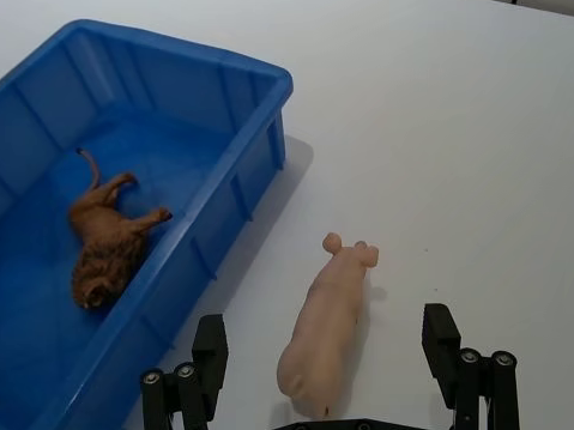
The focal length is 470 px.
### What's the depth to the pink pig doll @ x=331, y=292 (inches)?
Estimated at 9.1 in.

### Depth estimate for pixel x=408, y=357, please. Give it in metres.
I'd say 0.261 m.

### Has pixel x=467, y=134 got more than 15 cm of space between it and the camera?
yep

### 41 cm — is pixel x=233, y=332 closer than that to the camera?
yep

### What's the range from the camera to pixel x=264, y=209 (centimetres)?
32.6 cm.

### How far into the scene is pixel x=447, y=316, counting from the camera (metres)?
Somewhere near 0.166 m.

